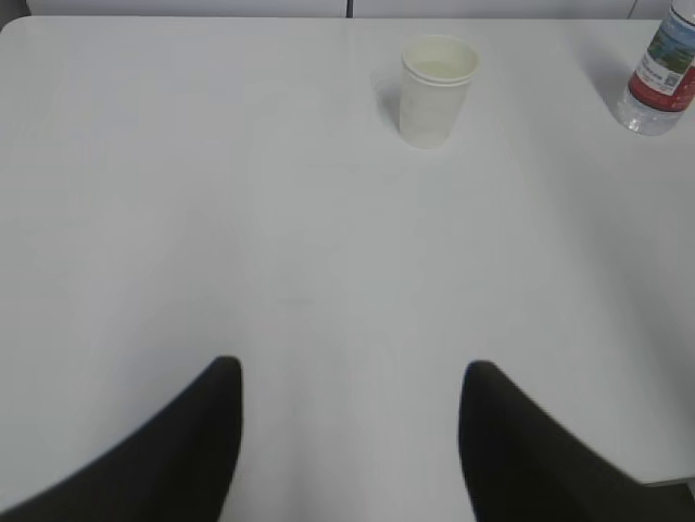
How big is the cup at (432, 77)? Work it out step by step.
Physical size ~ 10.2 cm
Edge pixels: (407, 140), (450, 36)
Size in the image = sqrt((450 - 407)**2 + (140 - 36)**2) = 113 px
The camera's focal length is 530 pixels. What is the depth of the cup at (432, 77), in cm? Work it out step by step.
Distance from the camera = focal length * physical size / size in the image = 530 * 10.2 / 113 = 47.8 cm
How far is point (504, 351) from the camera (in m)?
0.39
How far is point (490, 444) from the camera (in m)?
0.10
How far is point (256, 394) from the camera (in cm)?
35.5
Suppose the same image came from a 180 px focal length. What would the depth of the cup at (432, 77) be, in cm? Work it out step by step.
Distance from the camera = focal length * physical size / size in the image = 180 * 10.2 / 113 = 16.2 cm
